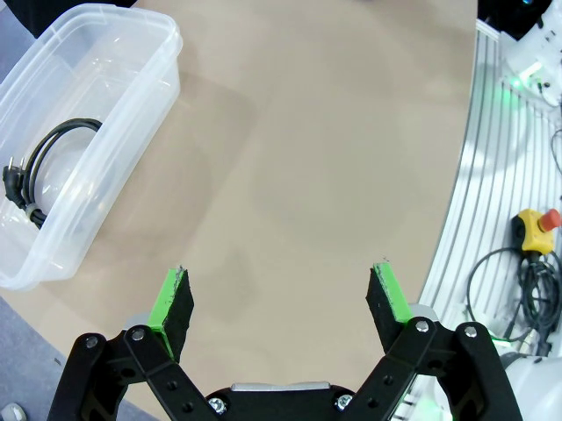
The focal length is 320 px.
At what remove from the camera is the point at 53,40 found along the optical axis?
0.298m

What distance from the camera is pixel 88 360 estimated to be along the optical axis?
0.266 ft

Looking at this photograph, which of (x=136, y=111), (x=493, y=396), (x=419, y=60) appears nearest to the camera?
(x=493, y=396)

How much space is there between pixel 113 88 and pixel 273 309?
0.365 meters

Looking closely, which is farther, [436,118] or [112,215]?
[436,118]

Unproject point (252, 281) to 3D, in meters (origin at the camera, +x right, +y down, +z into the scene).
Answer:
(-0.031, 0.072, 0.339)

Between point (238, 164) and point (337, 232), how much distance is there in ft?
0.461

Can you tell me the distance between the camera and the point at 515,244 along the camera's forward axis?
51.2 centimetres

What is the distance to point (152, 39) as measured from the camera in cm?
31.9

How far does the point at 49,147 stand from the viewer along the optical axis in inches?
13.29

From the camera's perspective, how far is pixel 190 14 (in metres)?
0.432

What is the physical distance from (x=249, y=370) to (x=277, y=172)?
22.7cm

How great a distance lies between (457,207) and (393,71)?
28.2 cm

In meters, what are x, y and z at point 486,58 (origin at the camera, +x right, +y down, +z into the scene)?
(0.549, -0.421, 0.651)

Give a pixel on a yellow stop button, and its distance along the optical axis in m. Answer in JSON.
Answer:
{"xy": [536, 230], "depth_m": 0.468}

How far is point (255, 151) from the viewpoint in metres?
0.377

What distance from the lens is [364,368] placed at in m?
0.321

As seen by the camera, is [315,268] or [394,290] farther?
[315,268]
